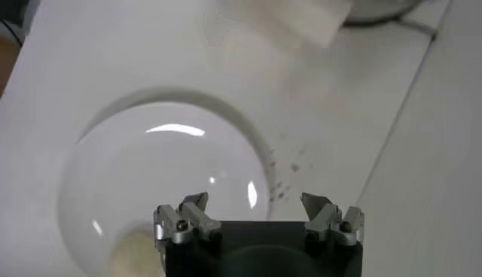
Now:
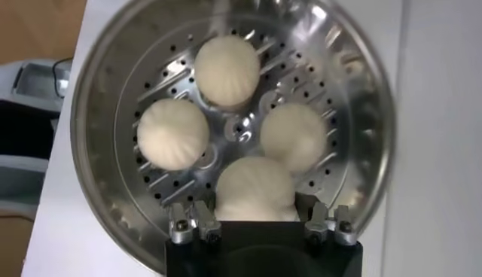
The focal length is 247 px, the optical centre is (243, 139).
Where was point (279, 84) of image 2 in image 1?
out of view
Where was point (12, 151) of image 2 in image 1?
out of view
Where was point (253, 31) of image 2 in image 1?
out of view
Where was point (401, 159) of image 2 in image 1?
[441, 48]
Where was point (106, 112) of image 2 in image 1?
out of view
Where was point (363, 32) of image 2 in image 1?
out of view
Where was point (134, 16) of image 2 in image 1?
out of view
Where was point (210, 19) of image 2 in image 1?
out of view
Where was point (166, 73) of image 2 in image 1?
out of view
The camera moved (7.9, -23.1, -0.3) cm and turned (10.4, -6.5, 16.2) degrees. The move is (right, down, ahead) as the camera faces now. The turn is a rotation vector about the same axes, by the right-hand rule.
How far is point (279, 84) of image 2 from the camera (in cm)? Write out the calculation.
Same point in image 1: out of view, so can't triangulate
Depth: about 30.4 cm
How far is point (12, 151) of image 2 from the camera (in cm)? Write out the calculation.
Same point in image 1: out of view, so can't triangulate
Depth: about 76.1 cm
